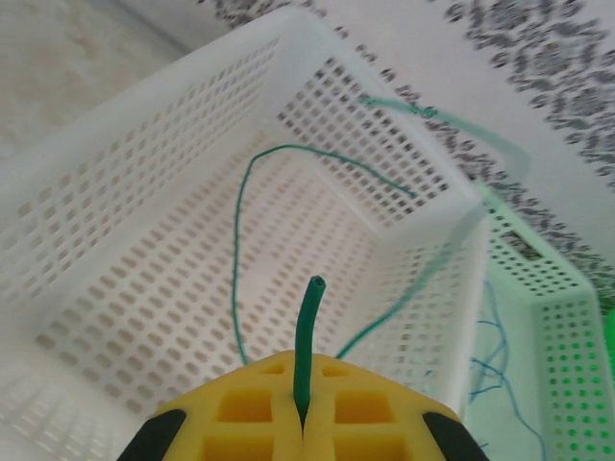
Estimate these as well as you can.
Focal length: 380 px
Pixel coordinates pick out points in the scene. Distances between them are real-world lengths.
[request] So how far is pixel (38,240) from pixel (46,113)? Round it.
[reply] 14 cm
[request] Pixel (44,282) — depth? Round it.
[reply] 21 cm
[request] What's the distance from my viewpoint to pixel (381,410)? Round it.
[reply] 7 cm
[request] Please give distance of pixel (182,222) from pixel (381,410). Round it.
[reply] 24 cm
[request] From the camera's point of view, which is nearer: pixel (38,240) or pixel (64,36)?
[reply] pixel (38,240)
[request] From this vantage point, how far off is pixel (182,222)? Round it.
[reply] 29 cm
